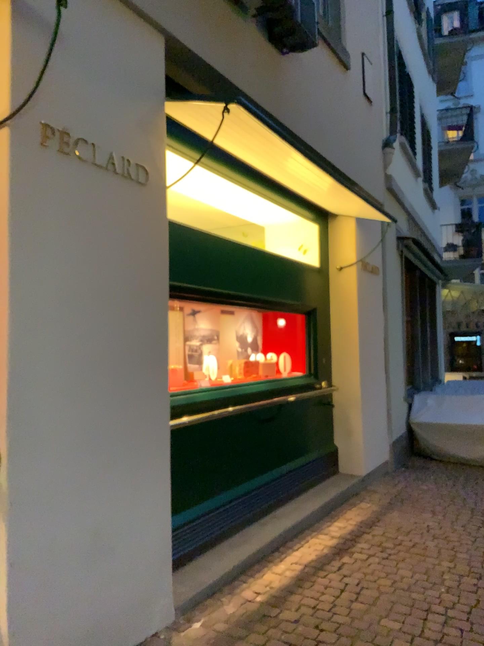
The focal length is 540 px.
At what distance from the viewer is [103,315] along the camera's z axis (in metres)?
2.50

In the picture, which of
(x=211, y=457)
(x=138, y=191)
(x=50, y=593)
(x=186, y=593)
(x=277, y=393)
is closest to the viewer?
(x=50, y=593)

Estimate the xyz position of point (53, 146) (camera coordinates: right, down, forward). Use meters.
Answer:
(-0.79, -0.71, 2.27)

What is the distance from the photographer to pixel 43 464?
2.16m

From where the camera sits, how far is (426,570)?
138 inches

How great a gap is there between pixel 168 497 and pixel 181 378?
1186mm

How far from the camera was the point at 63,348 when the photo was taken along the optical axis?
2.28 m

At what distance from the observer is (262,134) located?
3256 mm

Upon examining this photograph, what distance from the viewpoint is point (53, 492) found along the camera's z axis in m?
2.19

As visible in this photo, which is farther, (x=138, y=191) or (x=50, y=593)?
(x=138, y=191)

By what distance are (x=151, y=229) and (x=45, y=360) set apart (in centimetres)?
95

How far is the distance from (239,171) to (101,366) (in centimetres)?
231

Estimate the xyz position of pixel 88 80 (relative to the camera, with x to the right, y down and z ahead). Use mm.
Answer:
(-697, -1073, 2465)

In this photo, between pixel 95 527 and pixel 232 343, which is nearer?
pixel 95 527

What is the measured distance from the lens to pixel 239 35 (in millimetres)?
3709

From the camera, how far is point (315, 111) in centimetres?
475

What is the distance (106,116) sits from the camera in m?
2.57

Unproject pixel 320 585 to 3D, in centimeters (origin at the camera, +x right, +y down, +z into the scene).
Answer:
(47, 161, 323)

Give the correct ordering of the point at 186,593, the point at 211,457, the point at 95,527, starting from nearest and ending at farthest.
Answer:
the point at 95,527 < the point at 186,593 < the point at 211,457

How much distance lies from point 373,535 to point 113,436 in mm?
2483

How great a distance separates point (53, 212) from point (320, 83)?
3432 mm

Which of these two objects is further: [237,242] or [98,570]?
[237,242]

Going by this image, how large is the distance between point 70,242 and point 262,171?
2.14 metres
